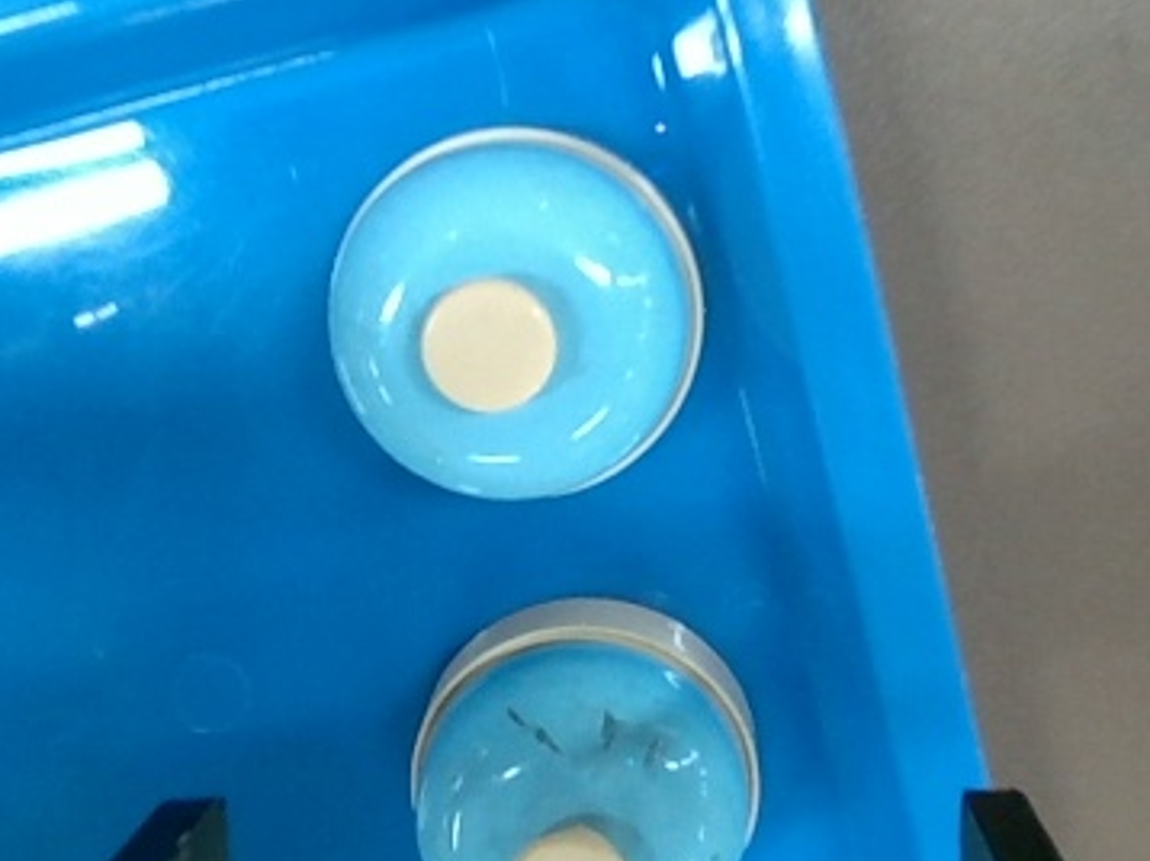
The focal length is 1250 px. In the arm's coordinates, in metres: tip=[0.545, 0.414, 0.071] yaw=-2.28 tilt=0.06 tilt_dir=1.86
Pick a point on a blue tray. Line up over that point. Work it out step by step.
Blue tray: at (30, 538)
Where the gripper would land: (616, 677)
Offset right in the image ≈ -0.111 m
Offset up in the image ≈ 0.017 m
Image right, in the arm's axes = (cos(yaw), sin(yaw)) = (cos(-2.28), sin(-2.28)) = (-0.651, -0.759)
Image up, in the arm's axes = (-sin(yaw), cos(yaw)) = (0.759, -0.651)
Move = offset right × image right + offset up × image up = -0.111 × (-0.651, -0.759) + 0.017 × (0.759, -0.651) = (0.085, 0.073) m
New position = tip + move = (0.545, 0.414) + (0.085, 0.073) = (0.630, 0.487) m
Length of the move = √(0.085² + 0.073²) = 0.112 m
Lined up to begin with (within 0.02 m)? 0.112 ≥ 0.02, so no
